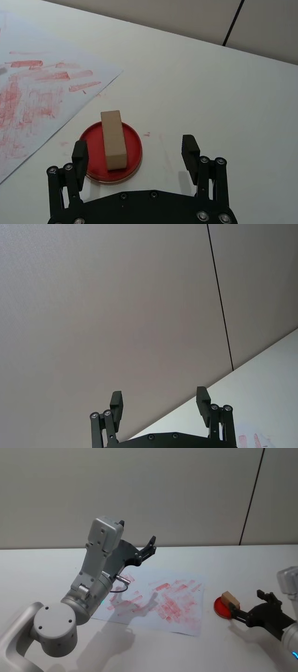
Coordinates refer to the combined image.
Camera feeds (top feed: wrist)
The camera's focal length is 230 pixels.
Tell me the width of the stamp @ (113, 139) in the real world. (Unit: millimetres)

Approximately 18 mm.

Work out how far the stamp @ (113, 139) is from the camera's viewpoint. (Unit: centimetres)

Approximately 20.1 cm.

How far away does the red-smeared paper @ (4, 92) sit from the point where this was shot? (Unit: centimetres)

Approximately 26.9 cm.

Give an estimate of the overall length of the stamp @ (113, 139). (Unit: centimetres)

Approximately 5.5 cm.

